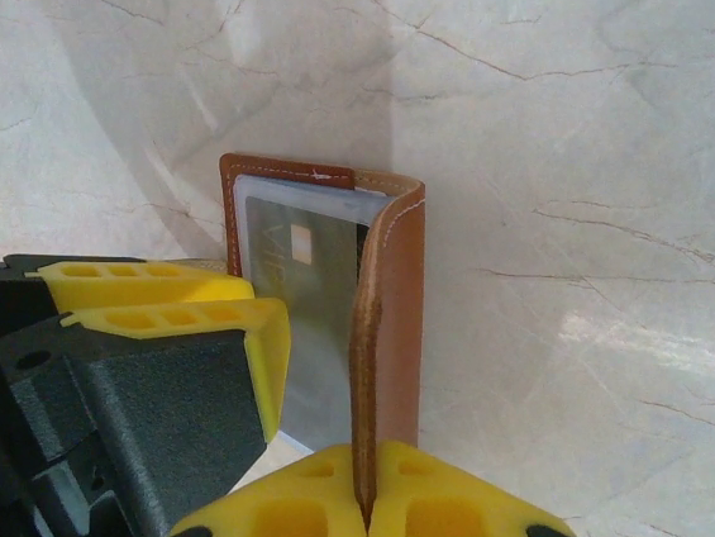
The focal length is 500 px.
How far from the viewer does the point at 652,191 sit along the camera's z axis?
0.11 meters

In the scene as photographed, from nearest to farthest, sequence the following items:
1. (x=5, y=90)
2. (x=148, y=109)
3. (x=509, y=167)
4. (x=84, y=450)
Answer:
(x=84, y=450)
(x=509, y=167)
(x=148, y=109)
(x=5, y=90)

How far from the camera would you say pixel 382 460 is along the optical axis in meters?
0.08

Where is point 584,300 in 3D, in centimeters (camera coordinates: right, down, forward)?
(5.7, 0.8, 12.5)

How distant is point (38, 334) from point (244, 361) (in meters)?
0.04

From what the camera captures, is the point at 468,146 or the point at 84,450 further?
the point at 468,146

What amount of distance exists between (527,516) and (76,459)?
0.292 feet

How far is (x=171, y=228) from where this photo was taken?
0.20 m

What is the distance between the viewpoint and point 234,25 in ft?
0.51

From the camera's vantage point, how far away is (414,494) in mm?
70

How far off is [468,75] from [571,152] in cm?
3.1

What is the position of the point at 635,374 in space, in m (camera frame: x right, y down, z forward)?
(0.070, 0.027, 0.124)

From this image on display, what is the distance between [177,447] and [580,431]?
10.6 centimetres

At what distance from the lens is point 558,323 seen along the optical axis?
13.1 centimetres

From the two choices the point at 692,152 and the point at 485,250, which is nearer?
the point at 692,152

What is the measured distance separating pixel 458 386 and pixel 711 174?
0.285 ft

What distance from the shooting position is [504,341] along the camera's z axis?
14.1 centimetres

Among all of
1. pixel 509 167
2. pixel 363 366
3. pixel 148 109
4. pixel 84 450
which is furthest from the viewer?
pixel 148 109

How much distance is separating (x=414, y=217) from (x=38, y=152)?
0.669 feet

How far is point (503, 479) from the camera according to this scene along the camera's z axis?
0.511ft

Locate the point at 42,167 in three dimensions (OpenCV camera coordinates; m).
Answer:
(-0.154, -0.049, 0.243)

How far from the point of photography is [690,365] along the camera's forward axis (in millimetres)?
117

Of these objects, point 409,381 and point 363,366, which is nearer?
point 363,366
